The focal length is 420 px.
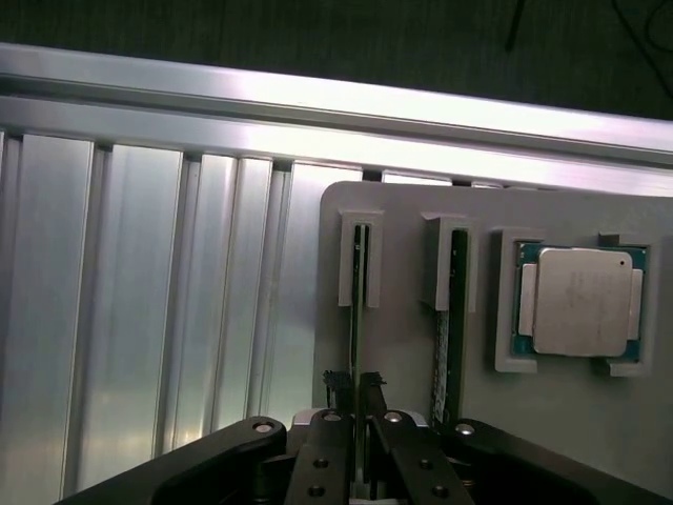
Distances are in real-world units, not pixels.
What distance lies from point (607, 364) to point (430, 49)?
1.020m

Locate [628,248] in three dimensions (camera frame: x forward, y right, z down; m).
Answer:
(0.166, 0.118, -0.003)

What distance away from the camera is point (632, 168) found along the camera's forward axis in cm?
18.4

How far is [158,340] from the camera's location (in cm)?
18.3

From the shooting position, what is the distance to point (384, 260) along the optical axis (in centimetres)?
17.5

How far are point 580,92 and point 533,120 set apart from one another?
105.8 cm

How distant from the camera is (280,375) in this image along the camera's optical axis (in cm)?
18.2

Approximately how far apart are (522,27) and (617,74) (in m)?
0.270

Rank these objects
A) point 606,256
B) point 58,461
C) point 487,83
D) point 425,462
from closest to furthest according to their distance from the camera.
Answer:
point 425,462 < point 606,256 < point 58,461 < point 487,83

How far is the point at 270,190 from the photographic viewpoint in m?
0.183

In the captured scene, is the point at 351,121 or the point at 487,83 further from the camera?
the point at 487,83

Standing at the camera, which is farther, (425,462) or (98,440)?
(98,440)

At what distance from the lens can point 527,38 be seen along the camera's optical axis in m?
1.022

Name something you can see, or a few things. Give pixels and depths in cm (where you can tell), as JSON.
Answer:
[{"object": "slatted bench", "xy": [159, 316], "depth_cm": 18.3}, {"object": "ram", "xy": [360, 326]}]

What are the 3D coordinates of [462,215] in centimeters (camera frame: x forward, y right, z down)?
(17.6, 5.4, -1.8)

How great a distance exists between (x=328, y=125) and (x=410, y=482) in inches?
5.79

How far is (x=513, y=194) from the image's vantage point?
0.177 m

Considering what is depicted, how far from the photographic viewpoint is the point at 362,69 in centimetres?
101.0
